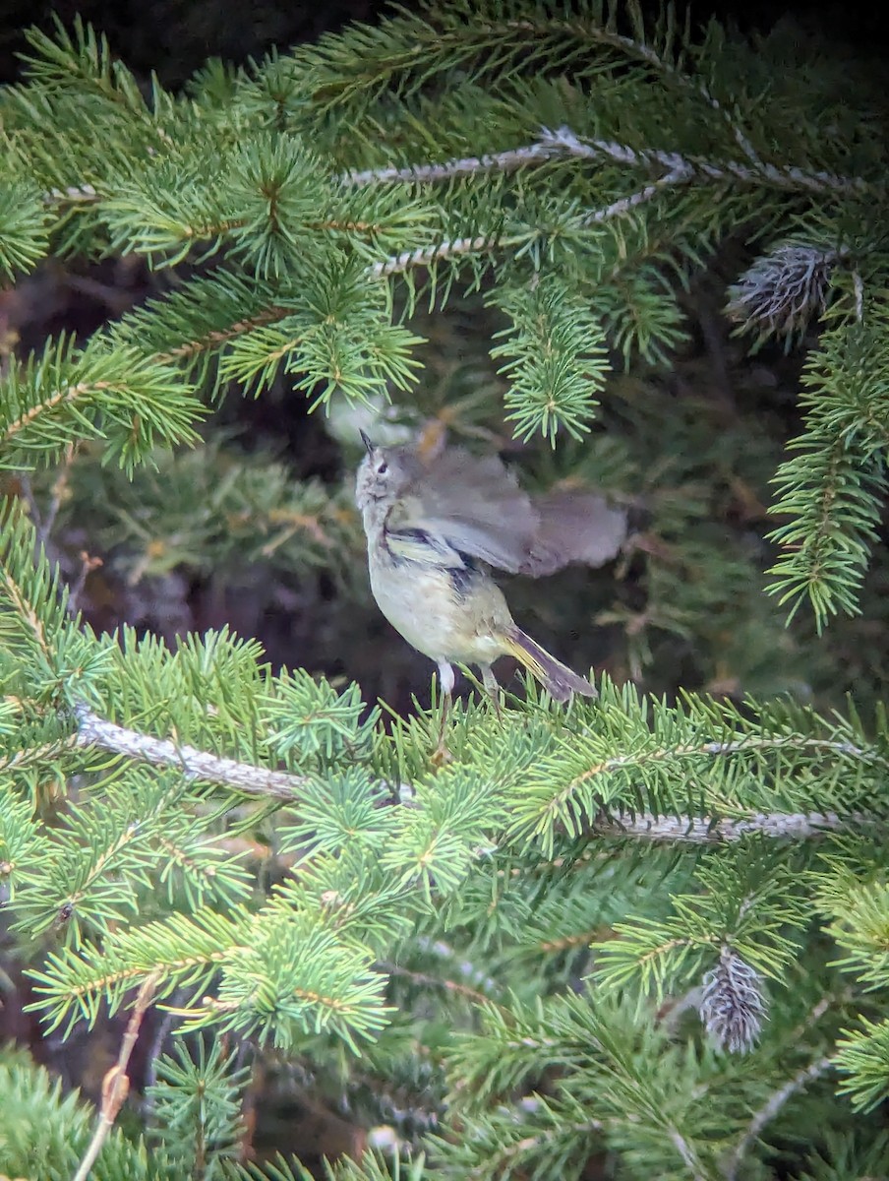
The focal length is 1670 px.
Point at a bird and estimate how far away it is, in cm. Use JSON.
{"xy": [459, 556], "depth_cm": 49.6}
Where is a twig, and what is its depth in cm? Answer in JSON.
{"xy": [602, 825], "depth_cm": 44.4}
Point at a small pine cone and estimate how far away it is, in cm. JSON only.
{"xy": [732, 1003], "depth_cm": 40.8}
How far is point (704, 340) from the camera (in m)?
0.60
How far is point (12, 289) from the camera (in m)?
0.63
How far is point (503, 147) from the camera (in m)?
0.48
